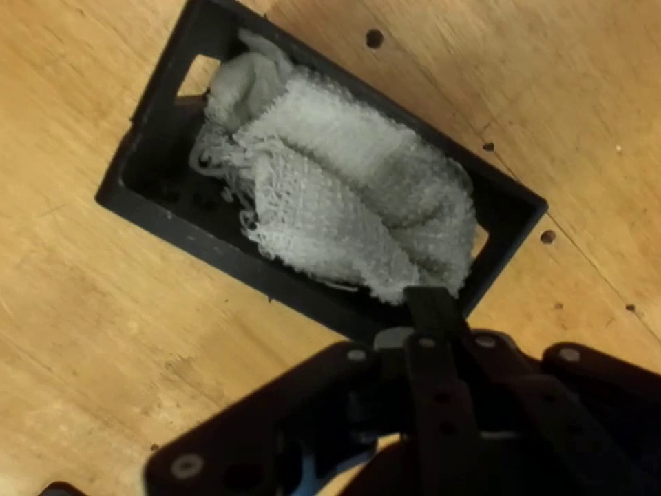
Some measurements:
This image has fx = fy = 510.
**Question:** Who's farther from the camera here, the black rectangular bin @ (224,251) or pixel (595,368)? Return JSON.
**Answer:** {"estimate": "black rectangular bin @ (224,251)"}

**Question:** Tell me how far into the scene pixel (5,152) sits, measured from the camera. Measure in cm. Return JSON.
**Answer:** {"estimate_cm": 29.8}

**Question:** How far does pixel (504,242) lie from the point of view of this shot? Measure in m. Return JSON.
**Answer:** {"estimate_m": 0.181}

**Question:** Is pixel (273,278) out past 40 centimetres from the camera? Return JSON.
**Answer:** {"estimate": false}

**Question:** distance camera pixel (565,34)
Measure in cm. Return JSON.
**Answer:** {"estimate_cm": 27.9}

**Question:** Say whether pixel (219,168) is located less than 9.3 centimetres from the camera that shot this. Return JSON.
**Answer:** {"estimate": false}

